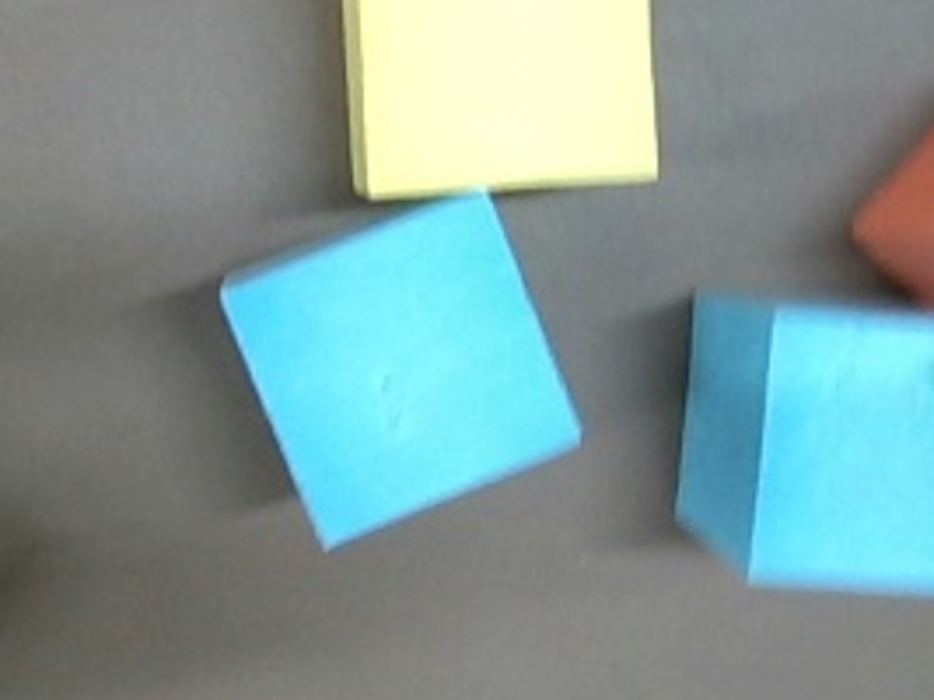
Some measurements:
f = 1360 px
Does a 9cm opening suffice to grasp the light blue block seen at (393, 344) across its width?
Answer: yes
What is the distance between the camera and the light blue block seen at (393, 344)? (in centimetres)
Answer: 28.6cm
